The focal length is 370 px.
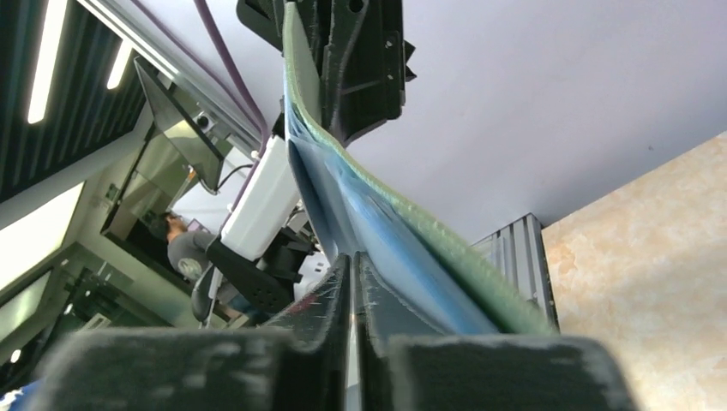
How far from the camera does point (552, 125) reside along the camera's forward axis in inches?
23.81

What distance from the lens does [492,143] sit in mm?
651

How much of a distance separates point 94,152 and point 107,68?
4.004 feet

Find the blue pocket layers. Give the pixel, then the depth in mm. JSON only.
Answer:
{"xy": [386, 248], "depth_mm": 120}

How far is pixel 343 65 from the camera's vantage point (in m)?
0.177

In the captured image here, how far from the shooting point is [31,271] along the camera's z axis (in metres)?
4.382

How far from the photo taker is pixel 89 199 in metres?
4.516

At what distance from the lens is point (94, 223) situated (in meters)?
4.554

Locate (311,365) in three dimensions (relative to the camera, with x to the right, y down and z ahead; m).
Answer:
(-0.006, 0.019, 0.044)

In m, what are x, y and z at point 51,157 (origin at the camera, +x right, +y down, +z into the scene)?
(-2.949, -0.481, 3.453)

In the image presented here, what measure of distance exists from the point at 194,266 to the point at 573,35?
2832 millimetres

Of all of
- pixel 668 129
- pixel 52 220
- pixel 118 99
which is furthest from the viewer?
pixel 52 220

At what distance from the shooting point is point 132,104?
4.032m

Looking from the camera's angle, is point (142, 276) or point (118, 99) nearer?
point (118, 99)

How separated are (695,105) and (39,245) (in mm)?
5526

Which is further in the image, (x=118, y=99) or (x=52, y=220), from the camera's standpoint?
(x=52, y=220)

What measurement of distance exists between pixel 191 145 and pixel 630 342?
2.420 ft

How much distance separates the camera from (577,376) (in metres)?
0.031
